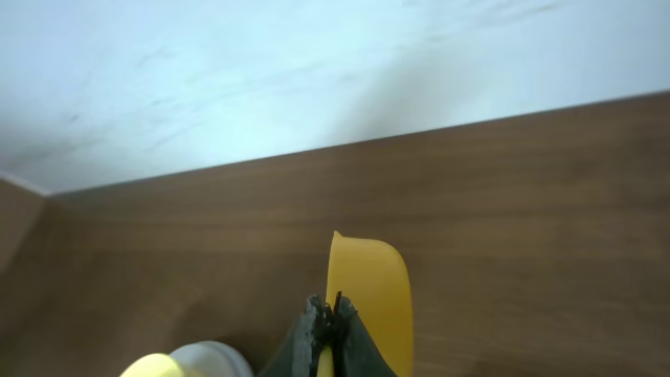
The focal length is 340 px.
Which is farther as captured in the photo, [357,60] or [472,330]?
[357,60]

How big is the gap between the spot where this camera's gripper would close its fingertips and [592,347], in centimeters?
23.3

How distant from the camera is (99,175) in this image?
2.346 ft

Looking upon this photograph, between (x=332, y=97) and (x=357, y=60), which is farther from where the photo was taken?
(x=332, y=97)

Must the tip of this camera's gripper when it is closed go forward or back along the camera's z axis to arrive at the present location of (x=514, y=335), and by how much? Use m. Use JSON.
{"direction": "forward", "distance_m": 0.157}

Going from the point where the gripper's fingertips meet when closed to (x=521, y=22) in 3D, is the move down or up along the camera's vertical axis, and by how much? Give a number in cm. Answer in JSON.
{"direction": "up", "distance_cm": 16.2}

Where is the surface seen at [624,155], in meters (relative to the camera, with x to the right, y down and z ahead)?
(0.240, -0.027, 0.276)

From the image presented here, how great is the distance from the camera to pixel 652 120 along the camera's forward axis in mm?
279

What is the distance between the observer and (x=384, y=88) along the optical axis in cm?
34.9

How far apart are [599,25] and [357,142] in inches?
10.05

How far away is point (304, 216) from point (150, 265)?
28.1 cm

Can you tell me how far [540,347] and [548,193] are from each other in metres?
0.126

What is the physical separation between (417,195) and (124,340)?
44.1 centimetres

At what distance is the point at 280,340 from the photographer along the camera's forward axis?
1.137 feet

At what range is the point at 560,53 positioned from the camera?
0.907 ft

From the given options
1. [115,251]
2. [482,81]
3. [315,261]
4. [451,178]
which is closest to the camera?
[482,81]

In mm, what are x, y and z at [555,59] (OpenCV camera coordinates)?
(187, -108, 282)

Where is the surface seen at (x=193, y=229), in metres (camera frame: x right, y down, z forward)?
(-0.210, 0.063, 0.511)

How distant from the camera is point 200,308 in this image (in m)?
0.423

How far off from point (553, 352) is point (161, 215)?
1.849 feet

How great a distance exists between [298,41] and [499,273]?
0.271m

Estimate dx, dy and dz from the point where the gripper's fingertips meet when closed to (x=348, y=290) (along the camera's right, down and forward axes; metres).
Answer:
(0.005, -0.002, 0.015)

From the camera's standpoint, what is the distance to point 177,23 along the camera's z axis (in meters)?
0.327

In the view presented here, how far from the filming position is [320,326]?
0.074 m

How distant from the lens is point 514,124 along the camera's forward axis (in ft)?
1.110

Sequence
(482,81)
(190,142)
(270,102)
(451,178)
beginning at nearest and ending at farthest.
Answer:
(482,81) < (451,178) < (270,102) < (190,142)
